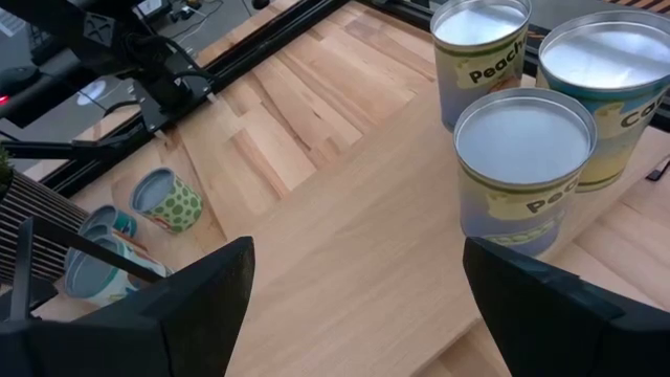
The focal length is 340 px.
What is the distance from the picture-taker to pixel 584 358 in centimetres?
6.3

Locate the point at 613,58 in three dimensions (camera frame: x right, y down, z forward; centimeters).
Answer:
(16.0, -7.5, 19.1)

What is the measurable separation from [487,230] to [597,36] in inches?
5.27

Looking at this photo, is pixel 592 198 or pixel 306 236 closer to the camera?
pixel 592 198

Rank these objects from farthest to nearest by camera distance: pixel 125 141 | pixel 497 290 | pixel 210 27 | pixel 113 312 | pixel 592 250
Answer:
pixel 210 27 → pixel 125 141 → pixel 592 250 → pixel 497 290 → pixel 113 312

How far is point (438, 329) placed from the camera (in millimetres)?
232

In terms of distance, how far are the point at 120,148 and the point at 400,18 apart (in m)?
0.503

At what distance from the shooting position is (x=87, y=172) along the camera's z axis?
0.565 m

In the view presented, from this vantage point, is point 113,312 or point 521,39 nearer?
point 113,312

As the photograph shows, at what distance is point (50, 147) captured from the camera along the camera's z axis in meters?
0.517

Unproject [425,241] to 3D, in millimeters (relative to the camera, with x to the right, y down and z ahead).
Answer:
(75, 40, 269)

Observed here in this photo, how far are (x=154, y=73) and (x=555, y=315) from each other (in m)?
0.593

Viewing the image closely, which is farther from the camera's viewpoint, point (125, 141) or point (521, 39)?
point (125, 141)

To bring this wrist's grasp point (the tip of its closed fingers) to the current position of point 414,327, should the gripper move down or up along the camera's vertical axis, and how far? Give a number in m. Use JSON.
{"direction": "down", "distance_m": 0.077}

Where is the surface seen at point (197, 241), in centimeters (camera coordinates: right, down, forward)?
(-16.4, 6.2, 41.5)

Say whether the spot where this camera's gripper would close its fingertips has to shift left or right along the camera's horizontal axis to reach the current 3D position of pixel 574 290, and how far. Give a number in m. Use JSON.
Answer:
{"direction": "right", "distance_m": 0.039}

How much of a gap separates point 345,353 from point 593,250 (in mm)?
208

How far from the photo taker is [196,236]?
0.421 m

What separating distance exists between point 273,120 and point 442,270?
1.105ft

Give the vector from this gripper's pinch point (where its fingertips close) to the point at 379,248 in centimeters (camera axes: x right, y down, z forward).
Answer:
(2.9, 2.9, 17.0)

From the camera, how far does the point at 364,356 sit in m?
0.238

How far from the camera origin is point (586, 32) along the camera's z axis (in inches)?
8.11

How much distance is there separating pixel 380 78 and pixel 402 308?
329 mm

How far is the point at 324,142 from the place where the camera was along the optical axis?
0.435 m

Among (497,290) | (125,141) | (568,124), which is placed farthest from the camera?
(125,141)

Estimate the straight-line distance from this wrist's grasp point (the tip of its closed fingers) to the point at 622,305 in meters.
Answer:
0.064

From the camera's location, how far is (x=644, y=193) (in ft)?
0.905
